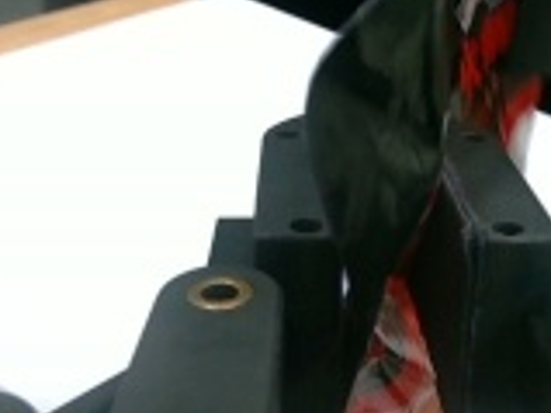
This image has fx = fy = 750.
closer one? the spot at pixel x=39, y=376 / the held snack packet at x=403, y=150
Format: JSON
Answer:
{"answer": "held snack packet at x=403, y=150"}
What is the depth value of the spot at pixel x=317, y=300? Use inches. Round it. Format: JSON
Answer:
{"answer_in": 3}
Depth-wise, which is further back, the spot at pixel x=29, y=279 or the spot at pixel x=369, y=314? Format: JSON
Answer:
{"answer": "spot at pixel x=29, y=279"}
